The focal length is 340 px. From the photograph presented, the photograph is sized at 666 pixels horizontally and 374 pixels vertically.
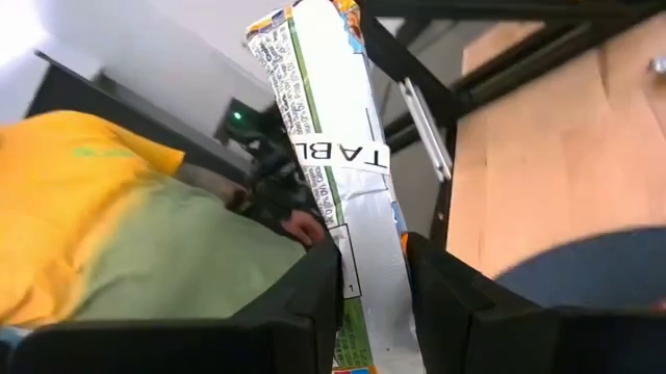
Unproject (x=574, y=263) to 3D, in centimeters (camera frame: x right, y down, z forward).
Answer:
(19.8, 6.3, 28.0)

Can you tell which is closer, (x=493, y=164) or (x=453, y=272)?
(x=453, y=272)

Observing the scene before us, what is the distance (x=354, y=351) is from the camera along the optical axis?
0.308ft

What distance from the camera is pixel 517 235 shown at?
340 millimetres

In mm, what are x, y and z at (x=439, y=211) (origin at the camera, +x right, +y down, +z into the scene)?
(136, 31, 452)

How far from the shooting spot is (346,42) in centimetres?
9.3

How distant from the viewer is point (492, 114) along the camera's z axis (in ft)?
1.539

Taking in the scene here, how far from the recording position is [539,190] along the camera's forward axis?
1.137ft

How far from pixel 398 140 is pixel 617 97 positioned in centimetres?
34.4

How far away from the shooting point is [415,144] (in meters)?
0.593

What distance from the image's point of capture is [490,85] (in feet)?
1.592

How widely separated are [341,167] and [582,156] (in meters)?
0.338

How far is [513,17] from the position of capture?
1.248ft

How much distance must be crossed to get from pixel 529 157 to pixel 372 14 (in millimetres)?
260

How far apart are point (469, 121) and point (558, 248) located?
257mm

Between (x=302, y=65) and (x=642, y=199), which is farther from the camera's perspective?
(x=642, y=199)

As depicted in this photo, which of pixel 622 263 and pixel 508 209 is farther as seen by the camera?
pixel 508 209
